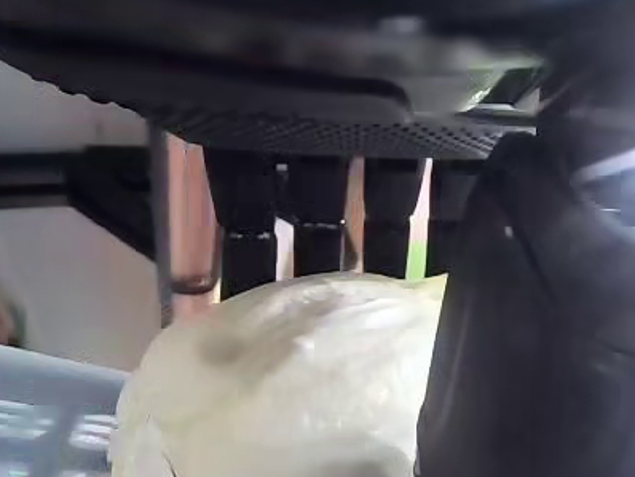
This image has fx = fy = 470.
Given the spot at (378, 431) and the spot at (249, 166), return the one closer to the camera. the spot at (378, 431)
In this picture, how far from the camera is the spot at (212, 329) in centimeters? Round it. 9 cm
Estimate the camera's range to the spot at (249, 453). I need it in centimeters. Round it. 8 cm
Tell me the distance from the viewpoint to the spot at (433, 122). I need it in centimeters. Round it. 7 cm
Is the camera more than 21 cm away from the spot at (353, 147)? nope
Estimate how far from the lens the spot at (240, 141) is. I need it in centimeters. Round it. 8 cm
